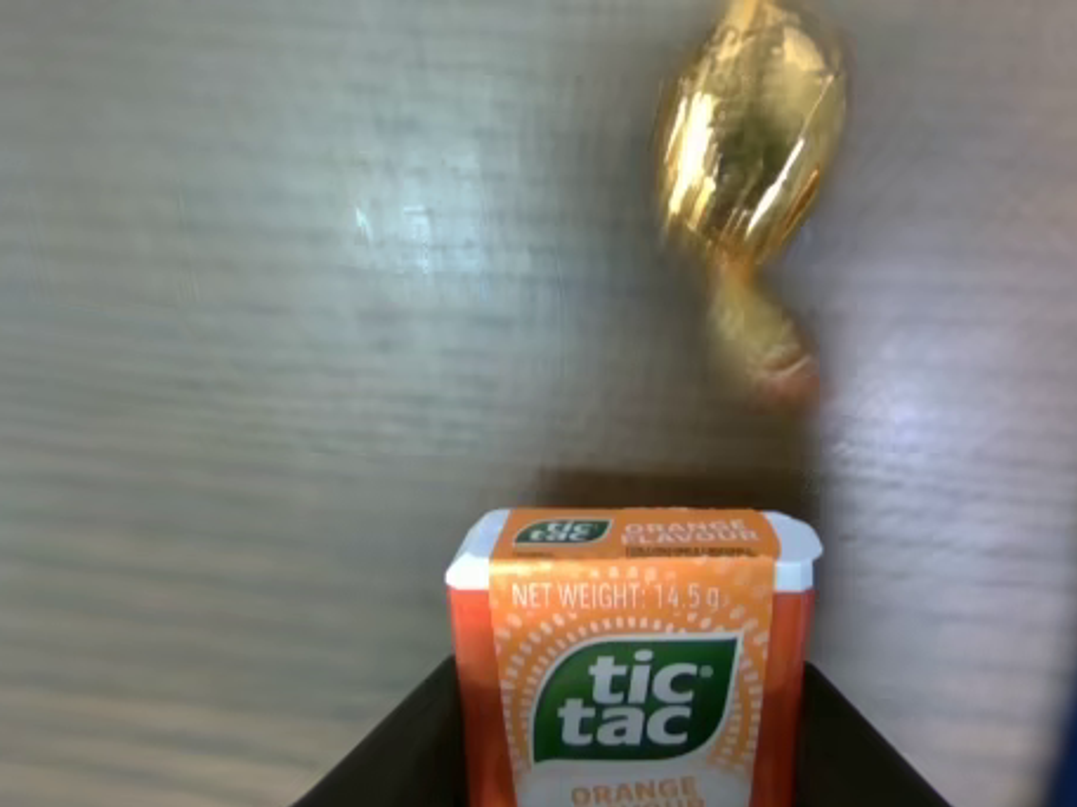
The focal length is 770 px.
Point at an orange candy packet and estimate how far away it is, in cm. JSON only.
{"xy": [627, 609], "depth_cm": 7.4}
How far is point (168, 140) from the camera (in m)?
0.102
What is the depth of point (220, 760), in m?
0.126
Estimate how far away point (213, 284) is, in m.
0.107
